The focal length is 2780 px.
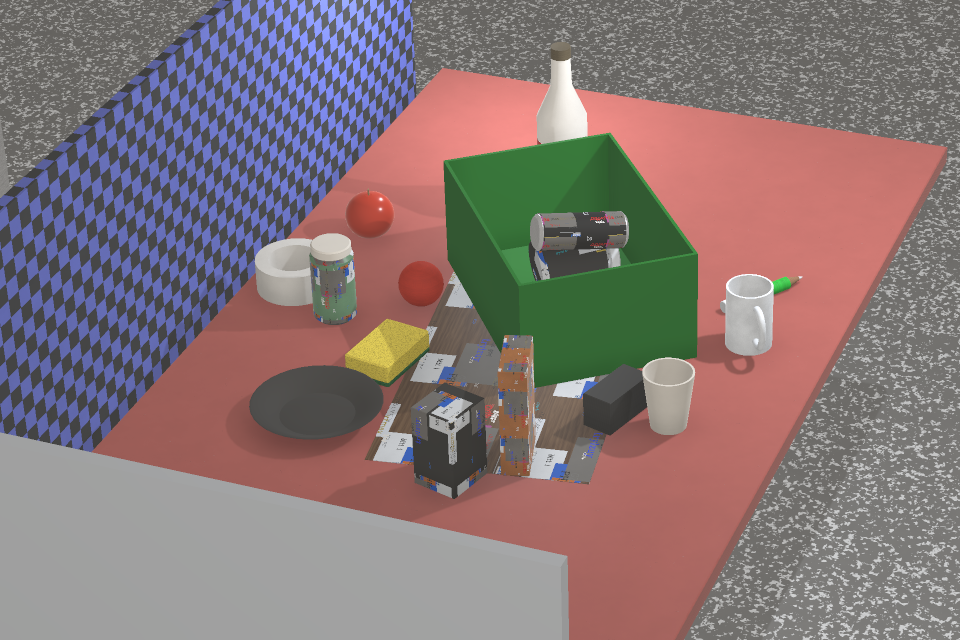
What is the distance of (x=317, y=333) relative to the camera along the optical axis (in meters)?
4.032

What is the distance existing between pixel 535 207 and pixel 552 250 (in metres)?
0.238

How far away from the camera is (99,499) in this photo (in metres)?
3.095

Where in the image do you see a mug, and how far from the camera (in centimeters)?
(749, 314), 390.9 centimeters

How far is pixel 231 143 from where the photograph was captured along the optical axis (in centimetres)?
416.1

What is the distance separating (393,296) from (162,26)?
8.810 feet

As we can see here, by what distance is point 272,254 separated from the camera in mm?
4141

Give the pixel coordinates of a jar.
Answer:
(333, 279)

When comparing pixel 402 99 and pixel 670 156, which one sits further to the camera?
pixel 402 99

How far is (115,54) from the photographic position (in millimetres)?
6517

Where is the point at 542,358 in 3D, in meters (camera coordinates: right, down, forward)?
(0.087, 0.053, 3.869)

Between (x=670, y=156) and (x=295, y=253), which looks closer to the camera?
(x=295, y=253)

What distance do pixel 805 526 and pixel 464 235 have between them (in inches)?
43.14

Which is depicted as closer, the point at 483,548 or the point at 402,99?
the point at 483,548

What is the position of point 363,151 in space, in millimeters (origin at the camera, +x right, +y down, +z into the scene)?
(-194, -281, 4637)

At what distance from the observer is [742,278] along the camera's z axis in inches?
155.54

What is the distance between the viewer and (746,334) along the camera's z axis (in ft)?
12.883

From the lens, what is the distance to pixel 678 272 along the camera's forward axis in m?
3.861

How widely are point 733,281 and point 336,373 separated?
576mm
